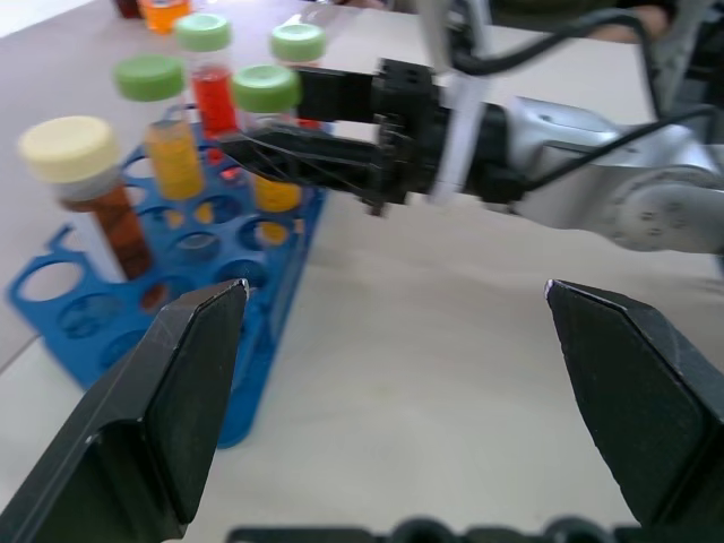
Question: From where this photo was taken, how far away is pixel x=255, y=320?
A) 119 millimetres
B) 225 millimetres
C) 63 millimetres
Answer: B) 225 millimetres

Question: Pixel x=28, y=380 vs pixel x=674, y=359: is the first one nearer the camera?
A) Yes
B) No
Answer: B) No

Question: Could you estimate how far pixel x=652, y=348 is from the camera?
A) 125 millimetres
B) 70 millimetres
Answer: B) 70 millimetres

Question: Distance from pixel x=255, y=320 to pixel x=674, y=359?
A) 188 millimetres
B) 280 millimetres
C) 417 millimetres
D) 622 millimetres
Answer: A) 188 millimetres

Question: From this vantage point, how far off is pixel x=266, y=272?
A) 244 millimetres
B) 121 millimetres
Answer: A) 244 millimetres

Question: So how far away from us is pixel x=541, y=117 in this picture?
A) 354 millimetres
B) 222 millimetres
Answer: B) 222 millimetres

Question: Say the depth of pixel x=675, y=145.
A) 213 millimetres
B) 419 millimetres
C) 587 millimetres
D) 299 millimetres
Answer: A) 213 millimetres

